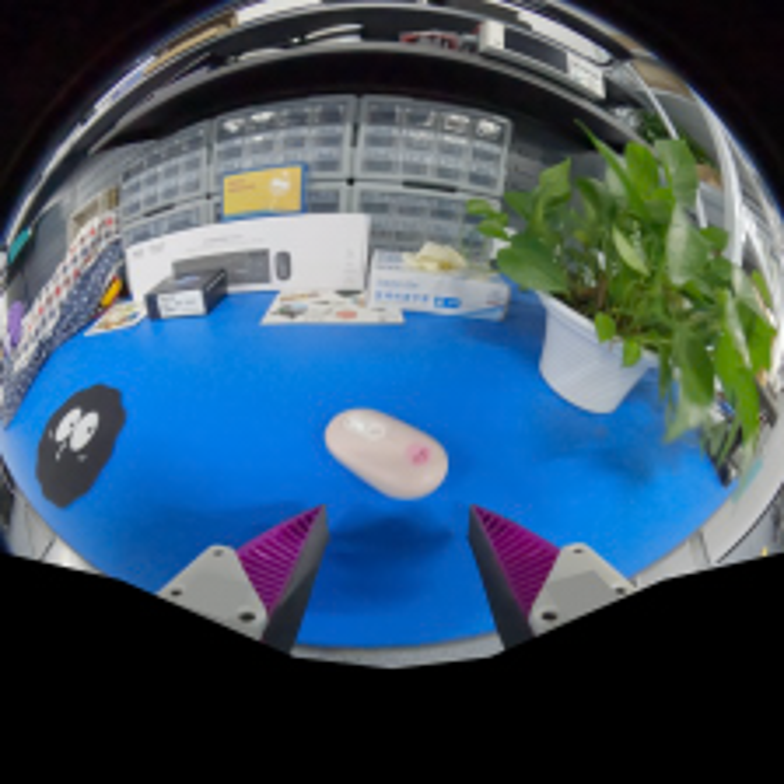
Prompt: For the potted green plant at pixel column 628, row 285 to have a larger x coordinate than the small pale mouse at pixel column 397, row 460, which way must the x-axis increase across the image: left or right? Format: JSON
Response: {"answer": "right"}

Prompt: If this photo were mirrored by mistake, on which side of the potted green plant at pixel column 628, row 285 would the small pale mouse at pixel column 397, row 460 appear, right or left? Format: JSON
Response: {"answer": "right"}

